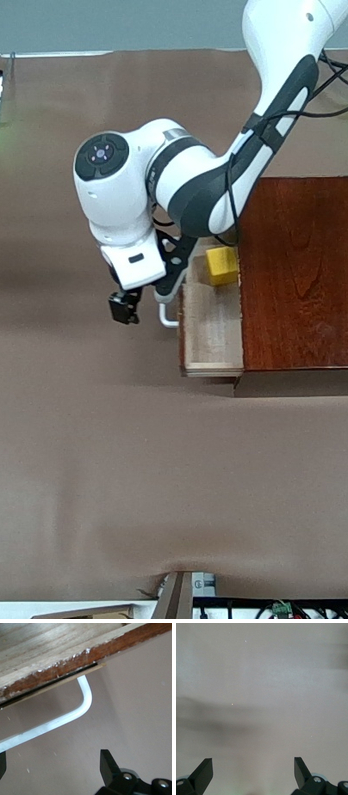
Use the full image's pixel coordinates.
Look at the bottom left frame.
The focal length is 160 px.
gripper to the handle at x=68, y=718 move?? left right up down fwd back
I need it in mm.
Answer:
right by 15, then up by 44, then back by 10
